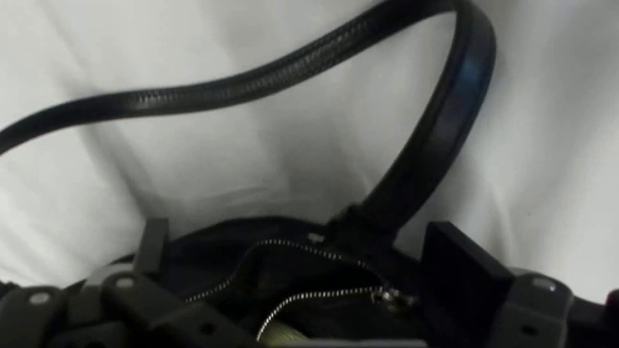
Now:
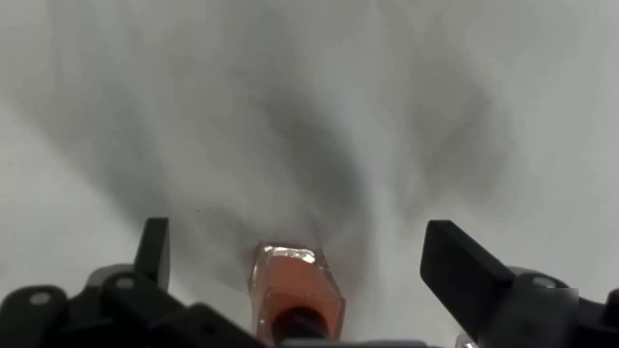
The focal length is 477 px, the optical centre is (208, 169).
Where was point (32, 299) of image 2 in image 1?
on the gripper
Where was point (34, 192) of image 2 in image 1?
out of view
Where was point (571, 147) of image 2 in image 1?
out of view
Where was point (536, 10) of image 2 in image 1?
out of view
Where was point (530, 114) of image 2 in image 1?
out of view
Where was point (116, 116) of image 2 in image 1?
out of view
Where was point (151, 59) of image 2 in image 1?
out of view
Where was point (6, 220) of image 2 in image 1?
out of view
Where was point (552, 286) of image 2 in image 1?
on the gripper
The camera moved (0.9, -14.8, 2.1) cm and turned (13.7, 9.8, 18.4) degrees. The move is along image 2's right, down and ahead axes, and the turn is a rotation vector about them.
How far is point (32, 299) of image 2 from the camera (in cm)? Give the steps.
Same point in image 1: it moves with the camera, so can't triangulate
Depth ≈ 10.5 cm
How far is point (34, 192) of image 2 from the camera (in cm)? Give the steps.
Same point in image 1: out of view, so can't triangulate
Depth ≈ 19.3 cm
